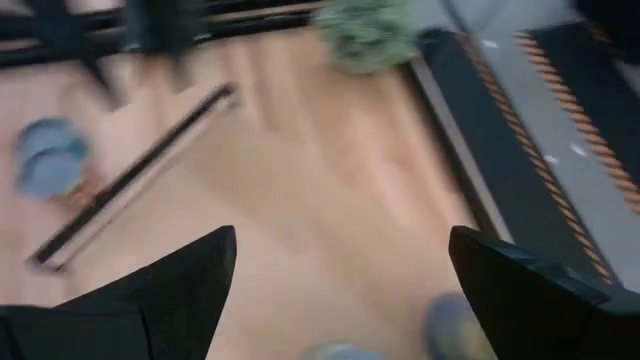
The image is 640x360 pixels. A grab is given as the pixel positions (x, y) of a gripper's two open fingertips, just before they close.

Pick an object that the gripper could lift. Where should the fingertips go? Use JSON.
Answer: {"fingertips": [[15, 161], [88, 137]]}

